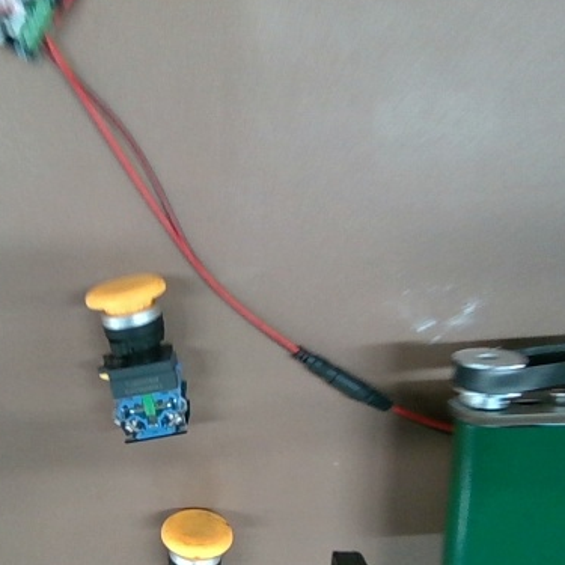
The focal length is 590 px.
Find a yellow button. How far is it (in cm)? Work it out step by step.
Position in the image: (128, 294)
Edge pixels: (86, 303), (164, 287)
Apparent size = sqrt((164 - 86)^2 + (303 - 287)^2) = 80 px
Physical size ≈ 3.7 cm
Distance from the camera = focal length * physical size / apparent size = 590 * 3.7 / 80 = 27.3 cm
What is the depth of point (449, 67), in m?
0.27
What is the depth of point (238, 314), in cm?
30.5
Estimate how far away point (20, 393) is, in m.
0.31
